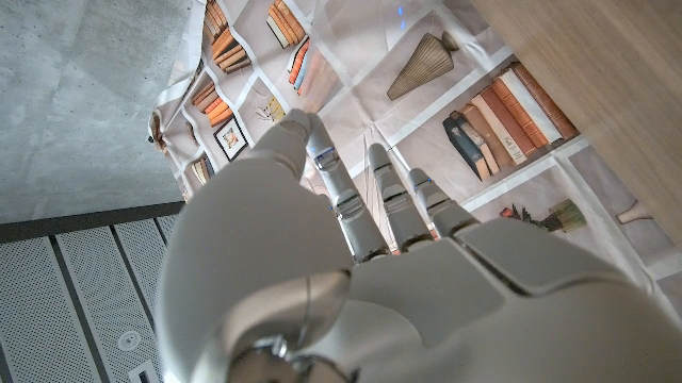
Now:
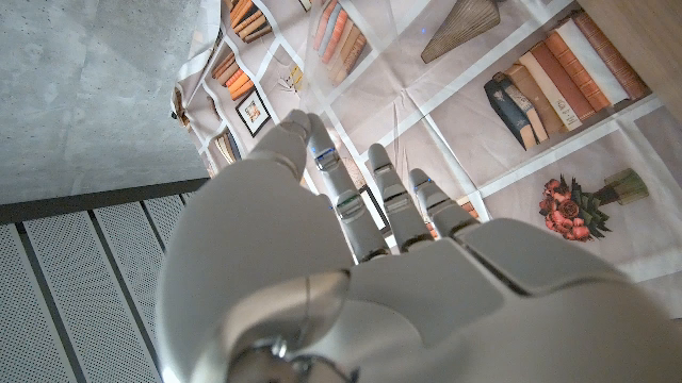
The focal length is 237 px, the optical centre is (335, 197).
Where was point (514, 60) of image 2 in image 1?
[467, 101]
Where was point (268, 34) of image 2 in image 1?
[247, 67]
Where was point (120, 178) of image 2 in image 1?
[90, 201]
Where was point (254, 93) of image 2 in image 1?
[232, 120]
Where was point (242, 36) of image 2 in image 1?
[222, 67]
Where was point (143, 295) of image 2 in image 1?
[105, 328]
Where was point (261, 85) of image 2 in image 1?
[240, 113]
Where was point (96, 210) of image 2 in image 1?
[59, 235]
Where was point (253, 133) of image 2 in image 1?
[230, 159]
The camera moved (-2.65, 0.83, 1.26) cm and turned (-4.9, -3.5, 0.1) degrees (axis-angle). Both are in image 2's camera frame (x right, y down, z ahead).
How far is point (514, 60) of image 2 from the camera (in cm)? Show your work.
Match in image 1: (467, 101)
Lens distortion: small, but non-square pixels can throw off triangulation
Estimated depth ≈ 37.5 cm
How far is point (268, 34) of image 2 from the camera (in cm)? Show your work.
Match in image 1: (247, 67)
Lens distortion: small, but non-square pixels can throw off triangulation
Estimated depth ≈ 61.7 cm
